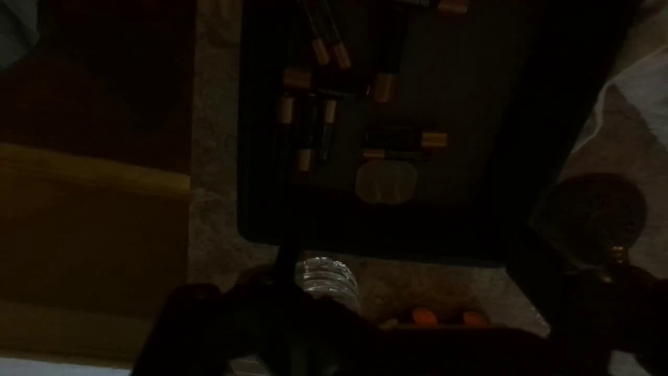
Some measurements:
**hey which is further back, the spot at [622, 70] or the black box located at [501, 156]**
the black box located at [501, 156]

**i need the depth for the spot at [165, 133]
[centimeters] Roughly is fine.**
80 cm

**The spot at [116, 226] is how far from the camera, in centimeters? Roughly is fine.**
67 cm

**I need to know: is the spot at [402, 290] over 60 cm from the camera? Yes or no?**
no

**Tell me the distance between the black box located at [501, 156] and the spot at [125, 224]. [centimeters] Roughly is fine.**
65 cm

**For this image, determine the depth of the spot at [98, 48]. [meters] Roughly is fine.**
0.71 m

